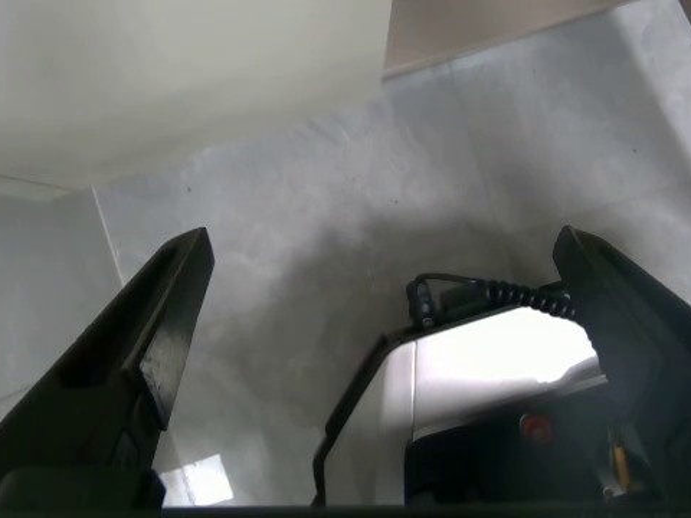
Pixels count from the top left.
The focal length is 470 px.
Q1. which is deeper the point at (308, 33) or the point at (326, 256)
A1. point at (326, 256)

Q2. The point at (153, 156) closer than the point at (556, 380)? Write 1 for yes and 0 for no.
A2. 0

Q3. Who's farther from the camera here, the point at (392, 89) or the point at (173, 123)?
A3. point at (392, 89)

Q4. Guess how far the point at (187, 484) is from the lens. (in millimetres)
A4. 696

